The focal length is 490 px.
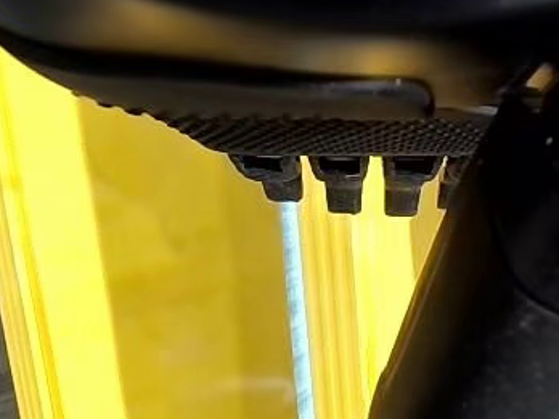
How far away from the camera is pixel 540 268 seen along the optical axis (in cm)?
6.1

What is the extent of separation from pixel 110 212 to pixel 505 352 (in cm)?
62.6

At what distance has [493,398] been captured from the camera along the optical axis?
0.068 meters

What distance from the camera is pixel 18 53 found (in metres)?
0.076

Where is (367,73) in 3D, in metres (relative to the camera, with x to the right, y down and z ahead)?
(0.012, -0.018, 0.066)

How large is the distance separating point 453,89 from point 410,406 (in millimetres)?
54

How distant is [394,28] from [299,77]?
0.054ft

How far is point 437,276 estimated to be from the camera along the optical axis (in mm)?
76

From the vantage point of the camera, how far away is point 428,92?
6.5 cm

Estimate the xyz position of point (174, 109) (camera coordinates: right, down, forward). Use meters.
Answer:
(-0.015, -0.015, 0.080)

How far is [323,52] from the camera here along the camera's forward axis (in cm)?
6.4

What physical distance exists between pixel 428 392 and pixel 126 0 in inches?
2.75

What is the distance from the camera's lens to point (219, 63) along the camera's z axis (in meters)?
0.069

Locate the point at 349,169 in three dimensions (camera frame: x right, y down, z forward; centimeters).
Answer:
(1.7, -1.0, 12.0)

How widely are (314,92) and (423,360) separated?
0.047m

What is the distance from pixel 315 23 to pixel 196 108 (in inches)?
1.00

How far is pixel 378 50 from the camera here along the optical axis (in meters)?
0.061

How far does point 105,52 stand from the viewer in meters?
0.071
